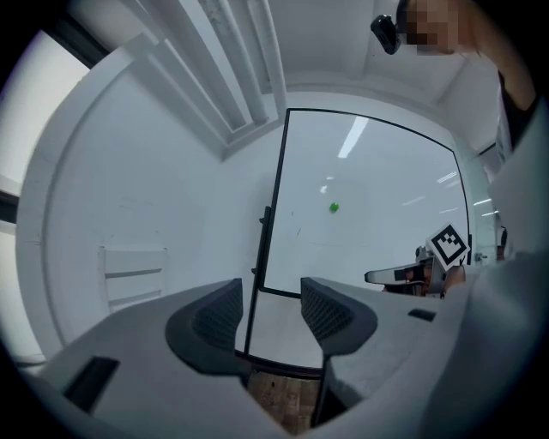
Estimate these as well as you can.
Find the distance between the magnet seen at (334, 207) and the camera. Reply in plain English. Answer: The depth is 478 mm.
how far away is the spot at (165, 230) from the camera in this shot
Reply in plain English. Answer: About 612 mm.
Work out how far the spot at (225, 113) is from the camera's viewpoint. Reply in plain English. Answer: About 931 mm.
Camera-to-spot at (258, 136) range? Reply in plain English. Answer: It's roughly 1028 mm from the lens.
Do you think the spot at (266, 135) or the spot at (278, 241) is closer to the camera? Reply in plain English. Answer: The spot at (278, 241).
The magnet seen at (334, 207) to the spot at (165, 230), how far? Reply in plain English. Answer: Roughly 870 mm in a straight line.
What's the range from the camera to the spot at (303, 206)? Reply in plain English. Answer: Around 504 mm.
So how far away from us is the spot at (175, 290) in this picture? Reply in plain English. Answer: 660 mm from the camera.
